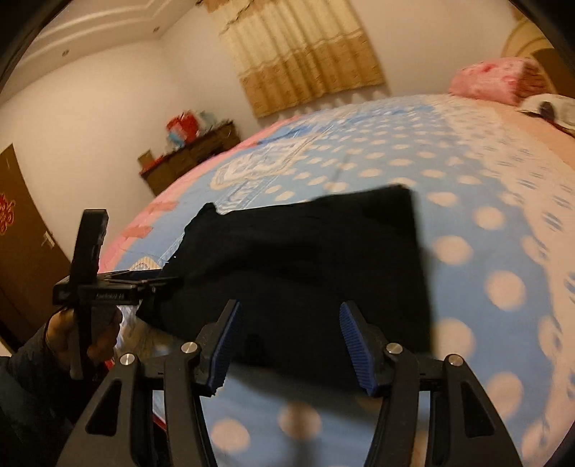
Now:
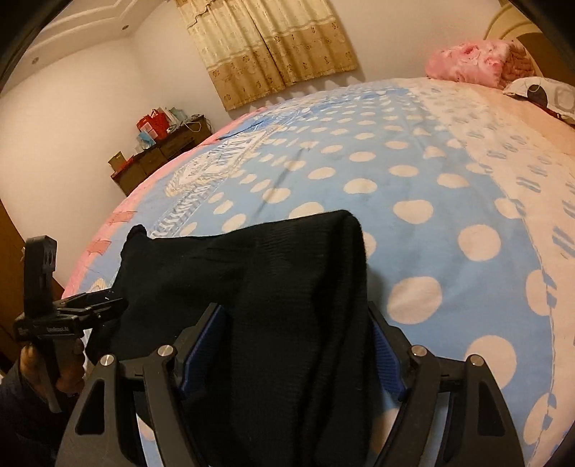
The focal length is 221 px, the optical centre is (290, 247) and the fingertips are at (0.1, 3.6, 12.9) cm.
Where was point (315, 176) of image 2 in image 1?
[365, 174]
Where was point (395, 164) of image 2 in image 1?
[427, 168]
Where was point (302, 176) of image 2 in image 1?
[353, 174]
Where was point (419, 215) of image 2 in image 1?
[447, 201]
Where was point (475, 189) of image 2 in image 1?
[487, 187]
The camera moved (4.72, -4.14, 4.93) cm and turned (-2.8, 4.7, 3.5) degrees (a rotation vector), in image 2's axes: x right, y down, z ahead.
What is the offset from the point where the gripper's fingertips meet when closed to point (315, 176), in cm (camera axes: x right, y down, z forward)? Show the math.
In image 1: (365, 174)
Lens distortion: too large to triangulate
Depth ≈ 23.8 cm
Right of the camera ≈ 2.9 cm
Down from the camera ≈ -8.0 cm
Offset = (right, down, depth) - fingertips = (2.9, -8.0, 23.8) - (0.1, 3.6, 12.9) = (2.8, -11.6, 10.9) cm
Between the fingers? no
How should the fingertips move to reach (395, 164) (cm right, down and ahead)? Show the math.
In image 1: (427, 168)
Lens distortion: too large to triangulate
Depth ≈ 20.2 cm
Right of the camera ≈ 11.1 cm
Down from the camera ≈ -8.7 cm
Offset = (right, down, depth) - fingertips = (11.1, -8.7, 20.2) - (0.1, 3.6, 12.9) = (11.0, -12.3, 7.3) cm
Between the fingers? no
